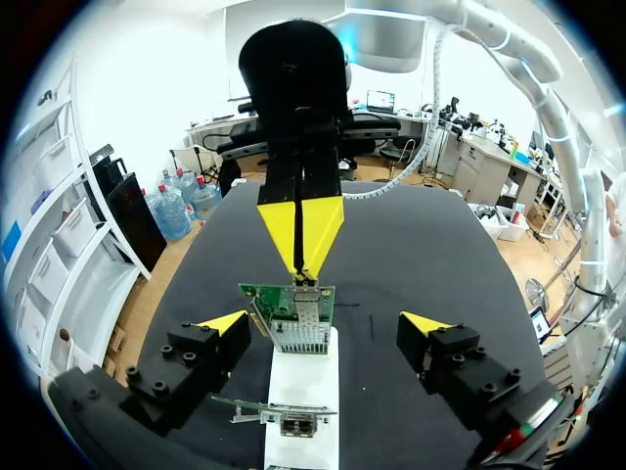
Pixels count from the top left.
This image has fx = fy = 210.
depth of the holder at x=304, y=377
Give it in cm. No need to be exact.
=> 20
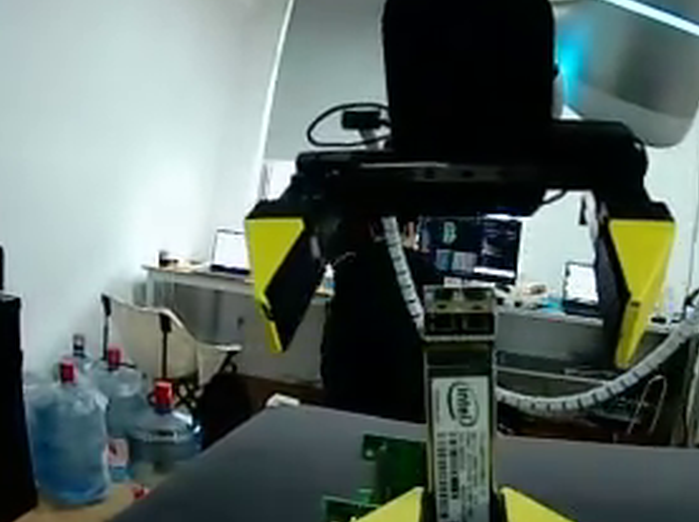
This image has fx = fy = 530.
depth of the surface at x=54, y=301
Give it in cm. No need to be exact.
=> 209
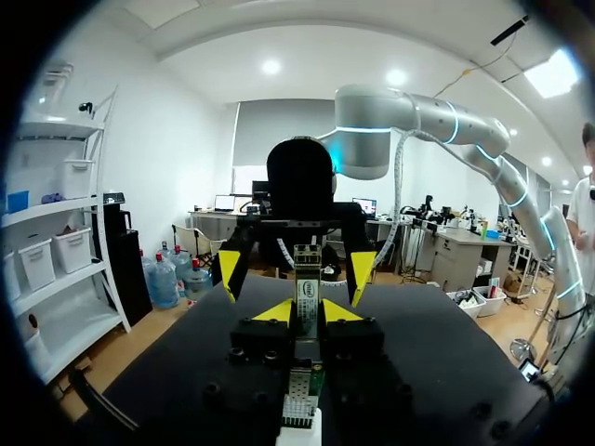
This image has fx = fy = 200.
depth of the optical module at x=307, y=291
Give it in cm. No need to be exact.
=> 10
